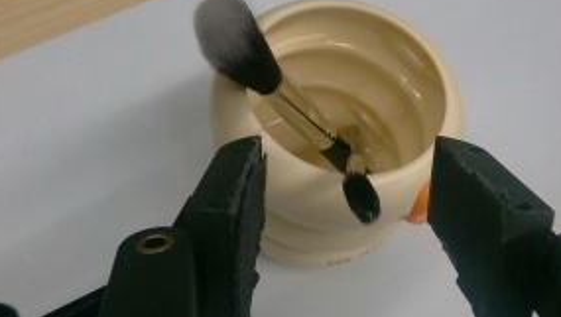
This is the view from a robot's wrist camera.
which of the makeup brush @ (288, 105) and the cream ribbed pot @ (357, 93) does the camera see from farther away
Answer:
The cream ribbed pot, I'd say.
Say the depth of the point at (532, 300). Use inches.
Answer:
2.9 in.
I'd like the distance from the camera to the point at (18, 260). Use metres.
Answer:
0.217 m.
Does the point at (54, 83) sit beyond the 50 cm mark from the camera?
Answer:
nope
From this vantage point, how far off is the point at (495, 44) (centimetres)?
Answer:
I'd estimate 30.6 cm.
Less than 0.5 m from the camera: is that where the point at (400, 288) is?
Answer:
yep
